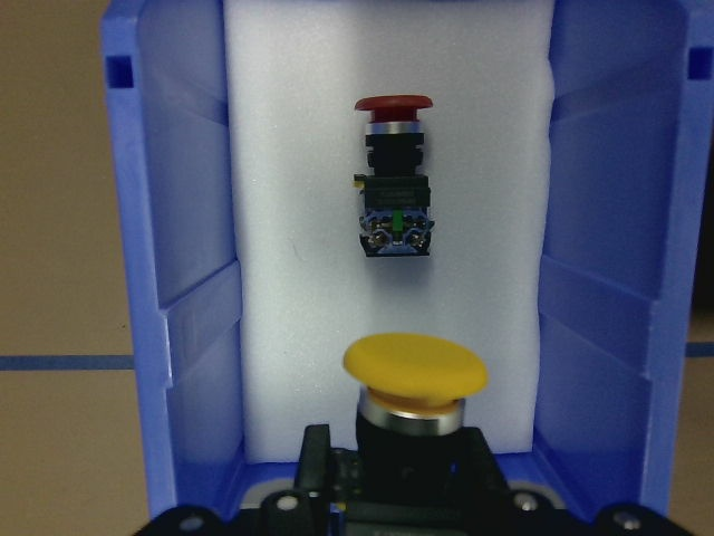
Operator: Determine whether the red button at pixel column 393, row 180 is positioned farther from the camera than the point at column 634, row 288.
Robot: Yes.
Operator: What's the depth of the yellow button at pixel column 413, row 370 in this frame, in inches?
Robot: 5.7
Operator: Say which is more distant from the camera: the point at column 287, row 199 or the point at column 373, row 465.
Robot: point at column 287, row 199
